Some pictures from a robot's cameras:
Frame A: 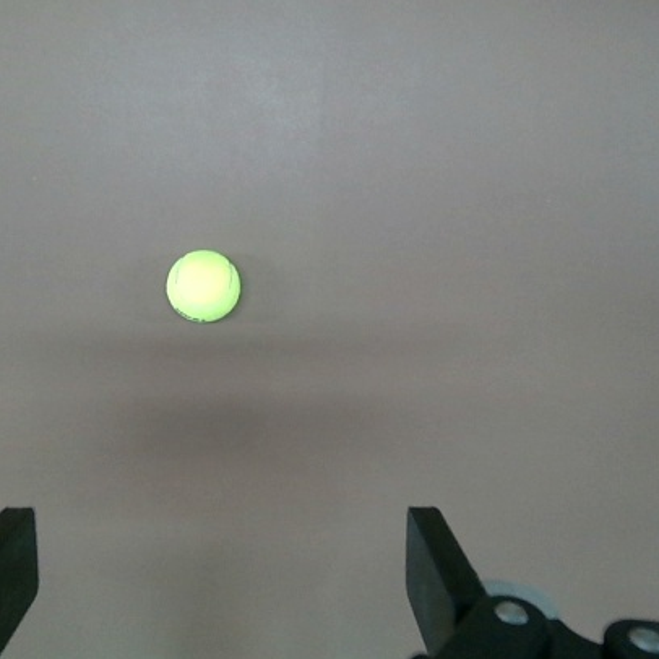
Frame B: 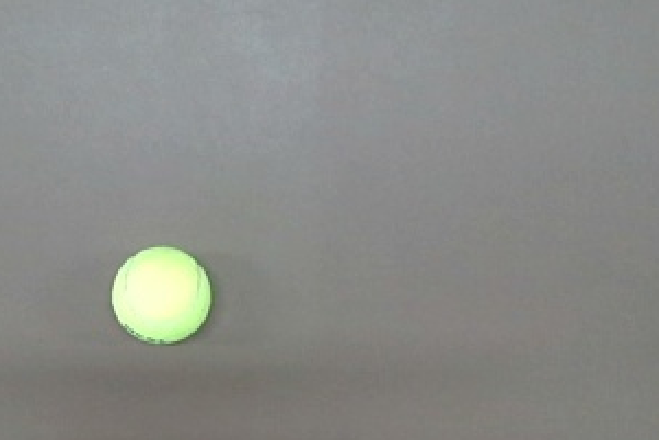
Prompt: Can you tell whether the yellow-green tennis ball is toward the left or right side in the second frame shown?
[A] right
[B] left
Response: B

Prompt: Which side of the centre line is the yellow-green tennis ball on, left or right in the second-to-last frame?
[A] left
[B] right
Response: A

